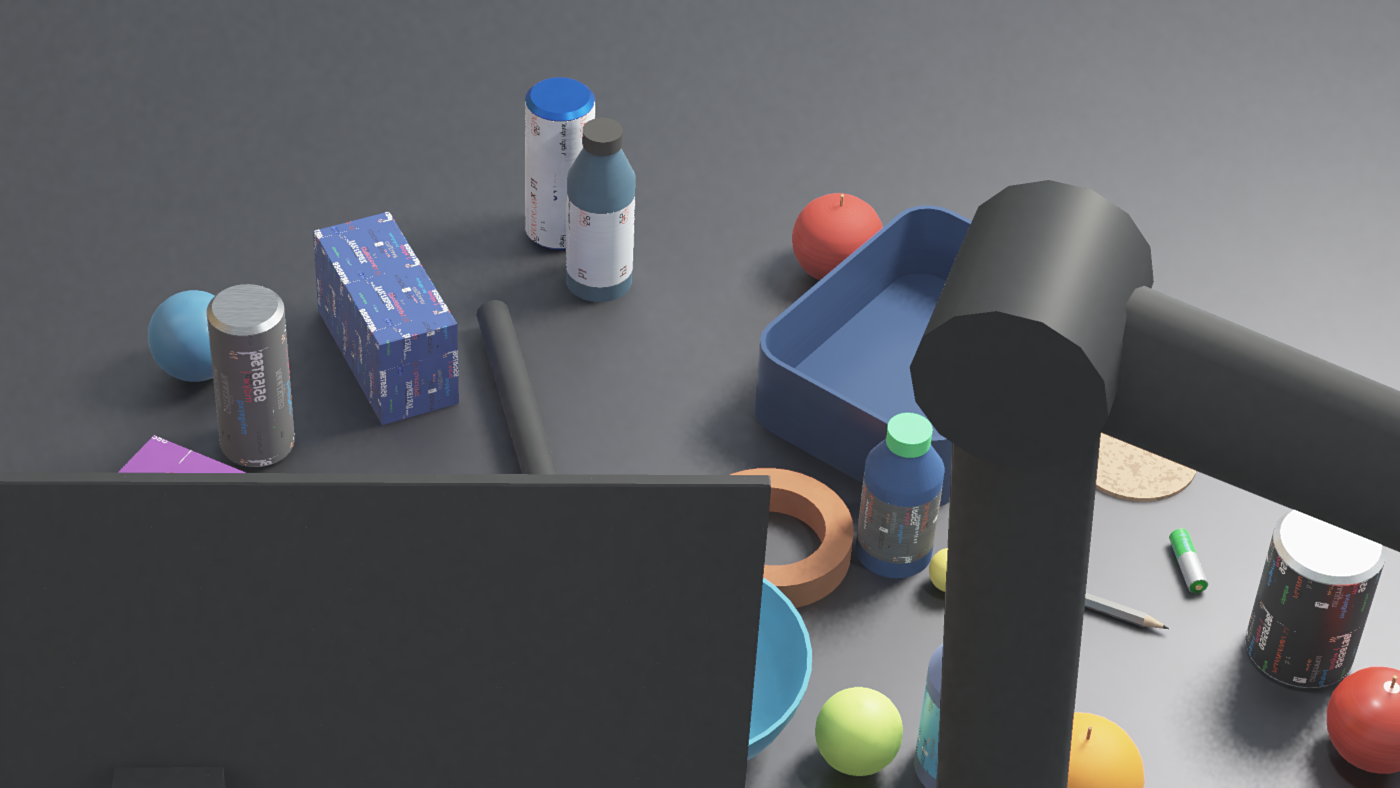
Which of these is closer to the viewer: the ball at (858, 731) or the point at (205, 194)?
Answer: The ball at (858, 731).
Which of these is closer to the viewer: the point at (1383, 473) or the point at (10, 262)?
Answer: The point at (1383, 473).
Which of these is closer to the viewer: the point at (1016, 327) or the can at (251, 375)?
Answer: The point at (1016, 327).
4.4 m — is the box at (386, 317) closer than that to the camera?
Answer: Yes.
